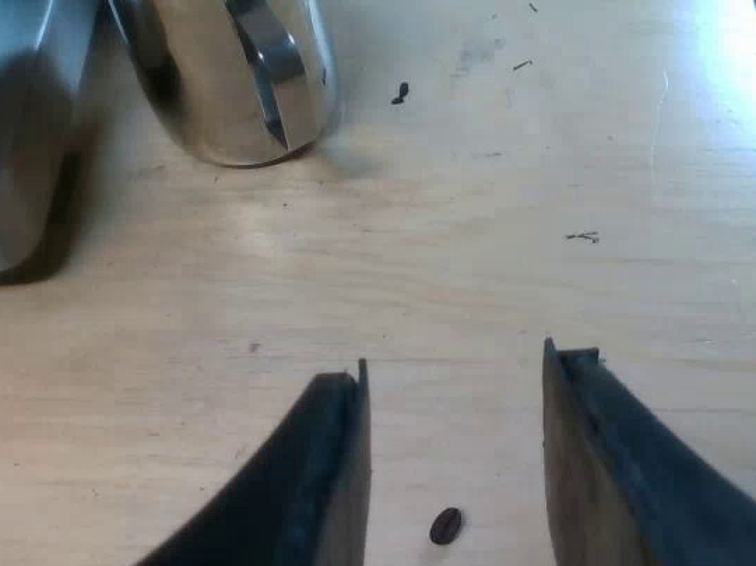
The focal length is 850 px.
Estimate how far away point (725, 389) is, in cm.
29.2
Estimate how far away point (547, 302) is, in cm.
31.3
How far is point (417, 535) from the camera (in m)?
0.270
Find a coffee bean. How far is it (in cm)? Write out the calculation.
Pixel: (446, 524)
Edge pixels: (437, 544), (457, 509)
Size in pixels = √((457 − 437)² + (544 − 509)²) = 40 px
Real size ≈ 1.2 cm
Distance = focal length × real size ÷ size in pixels = 850 × 1.2 ÷ 40 = 25.5 cm
